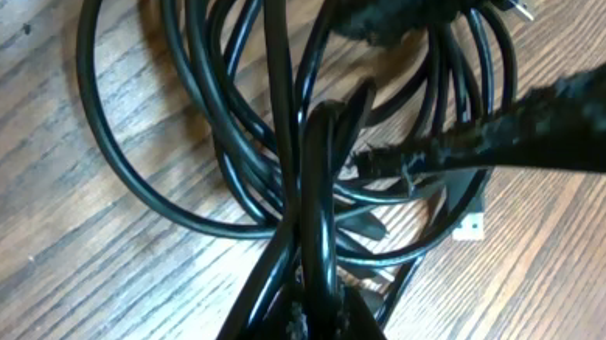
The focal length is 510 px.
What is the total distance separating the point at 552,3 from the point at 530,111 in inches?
7.17

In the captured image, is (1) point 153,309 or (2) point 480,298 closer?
(1) point 153,309

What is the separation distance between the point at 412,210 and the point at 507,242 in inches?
2.63

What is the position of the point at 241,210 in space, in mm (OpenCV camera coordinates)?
(-20, 13, 170)

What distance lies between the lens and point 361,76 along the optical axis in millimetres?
182

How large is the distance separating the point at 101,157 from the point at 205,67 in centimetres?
4.1

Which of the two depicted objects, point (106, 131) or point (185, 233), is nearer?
point (106, 131)

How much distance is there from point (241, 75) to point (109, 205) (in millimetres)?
55

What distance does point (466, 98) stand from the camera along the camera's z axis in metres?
0.195

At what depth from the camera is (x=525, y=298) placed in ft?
0.852

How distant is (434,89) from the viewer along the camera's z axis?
189 millimetres

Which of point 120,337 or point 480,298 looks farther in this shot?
point 480,298

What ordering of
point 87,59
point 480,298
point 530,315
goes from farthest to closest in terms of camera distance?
point 530,315 > point 480,298 > point 87,59

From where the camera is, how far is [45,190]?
141 mm

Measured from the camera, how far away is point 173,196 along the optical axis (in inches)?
6.22

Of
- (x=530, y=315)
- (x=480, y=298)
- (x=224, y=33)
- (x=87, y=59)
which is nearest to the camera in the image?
(x=87, y=59)

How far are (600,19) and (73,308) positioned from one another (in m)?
0.265

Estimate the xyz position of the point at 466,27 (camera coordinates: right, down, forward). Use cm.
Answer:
(6.8, -5.9, 20.2)

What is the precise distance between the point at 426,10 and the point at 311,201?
4.8 centimetres

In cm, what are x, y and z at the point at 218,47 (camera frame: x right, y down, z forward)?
(-2.4, -3.4, 14.0)

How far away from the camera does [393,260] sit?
0.182 m

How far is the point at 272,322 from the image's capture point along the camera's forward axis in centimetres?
7.7

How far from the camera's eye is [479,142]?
3.34 inches
